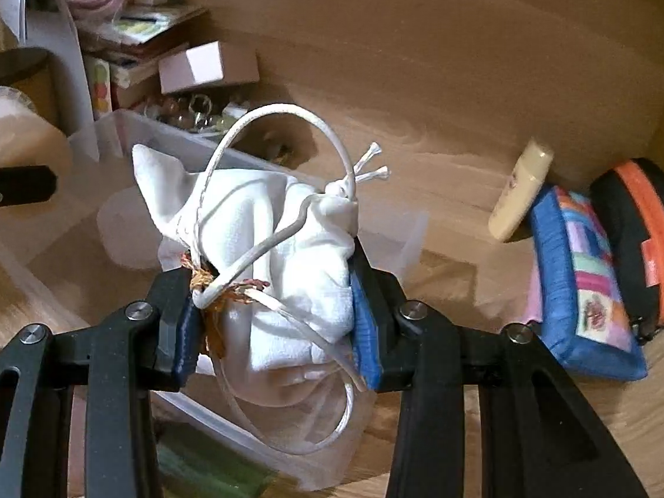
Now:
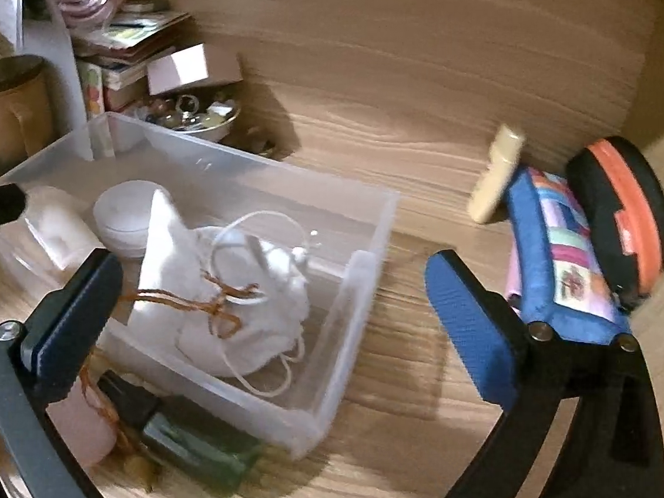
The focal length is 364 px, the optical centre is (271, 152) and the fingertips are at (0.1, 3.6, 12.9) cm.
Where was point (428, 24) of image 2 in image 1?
[455, 30]
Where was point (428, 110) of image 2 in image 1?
[451, 119]
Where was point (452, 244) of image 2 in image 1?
[472, 263]
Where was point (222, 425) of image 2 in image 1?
[229, 456]
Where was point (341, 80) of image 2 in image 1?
[363, 85]
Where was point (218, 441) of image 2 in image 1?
[224, 471]
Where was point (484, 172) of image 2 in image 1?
[508, 188]
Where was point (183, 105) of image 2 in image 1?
[196, 106]
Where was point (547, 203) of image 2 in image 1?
[573, 226]
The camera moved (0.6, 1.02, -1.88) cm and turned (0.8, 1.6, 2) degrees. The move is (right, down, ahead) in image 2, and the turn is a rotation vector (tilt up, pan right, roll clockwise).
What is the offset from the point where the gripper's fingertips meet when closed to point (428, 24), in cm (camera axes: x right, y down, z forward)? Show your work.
In image 1: (455, 30)
Lens distortion: too large to triangulate
Depth ≈ 29.5 cm
Right of the camera ≈ 14.3 cm
Down from the camera ≈ -11.7 cm
From the fingertips = (right, down, depth) − fingertips = (14.3, -11.7, 29.5) − (0.1, 3.6, 12.9) = (14.2, -15.3, 16.6) cm
Between the fingers? no
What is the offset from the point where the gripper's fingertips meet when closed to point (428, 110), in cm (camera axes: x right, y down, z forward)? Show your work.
In image 1: (451, 119)
Lens distortion: too large to triangulate
Depth ≈ 33.2 cm
Right of the camera ≈ 15.4 cm
Down from the camera ≈ -4.2 cm
From the fingertips = (right, down, depth) − fingertips = (15.4, -4.2, 33.2) − (0.1, 3.6, 12.9) = (15.3, -7.8, 20.3) cm
Between the fingers? no
